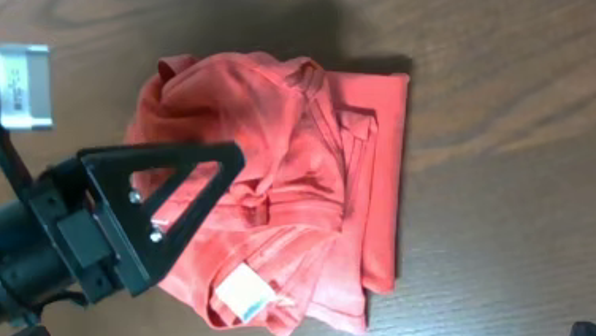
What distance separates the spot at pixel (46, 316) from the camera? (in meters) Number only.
0.518
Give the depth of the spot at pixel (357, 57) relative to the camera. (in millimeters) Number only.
405
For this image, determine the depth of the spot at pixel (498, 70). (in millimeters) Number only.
365
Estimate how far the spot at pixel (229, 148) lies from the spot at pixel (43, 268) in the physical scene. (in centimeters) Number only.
10.9
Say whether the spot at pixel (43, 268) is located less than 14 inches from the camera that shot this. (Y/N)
Y
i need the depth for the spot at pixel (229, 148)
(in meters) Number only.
0.270
